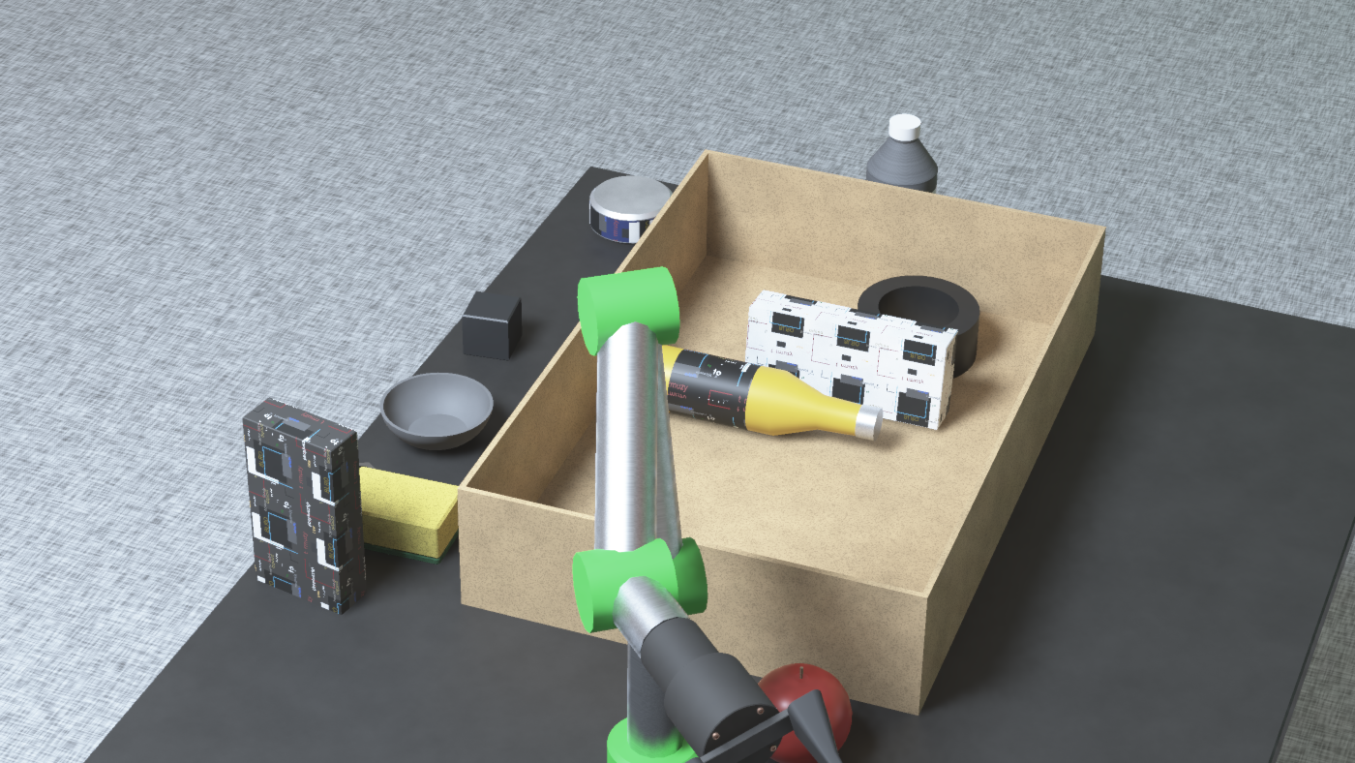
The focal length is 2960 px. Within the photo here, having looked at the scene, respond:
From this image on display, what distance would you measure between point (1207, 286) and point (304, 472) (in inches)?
76.96

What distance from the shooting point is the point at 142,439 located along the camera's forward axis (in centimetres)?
372.9

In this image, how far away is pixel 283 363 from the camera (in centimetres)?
387.4

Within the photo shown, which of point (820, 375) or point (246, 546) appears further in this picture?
point (246, 546)

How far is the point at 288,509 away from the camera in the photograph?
8.018ft

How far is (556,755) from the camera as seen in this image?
2.333 metres

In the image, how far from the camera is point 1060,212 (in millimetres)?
4216

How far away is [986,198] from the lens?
13.928 feet

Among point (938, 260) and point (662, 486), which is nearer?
point (662, 486)

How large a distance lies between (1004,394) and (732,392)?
269 mm

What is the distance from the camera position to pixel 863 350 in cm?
268.7

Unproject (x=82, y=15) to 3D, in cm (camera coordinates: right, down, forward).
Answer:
(-94.1, -58.0, 468.4)

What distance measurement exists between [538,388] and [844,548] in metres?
0.298

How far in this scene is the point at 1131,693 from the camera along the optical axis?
2.404 meters

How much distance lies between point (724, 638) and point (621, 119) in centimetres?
210.9

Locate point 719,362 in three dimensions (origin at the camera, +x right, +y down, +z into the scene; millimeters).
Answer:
(38, -17, 2683)

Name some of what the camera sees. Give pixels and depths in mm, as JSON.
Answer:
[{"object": "sponge", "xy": [407, 515], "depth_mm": 2524}, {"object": "can", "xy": [626, 207], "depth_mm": 2961}]

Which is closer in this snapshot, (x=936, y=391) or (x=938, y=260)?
(x=936, y=391)
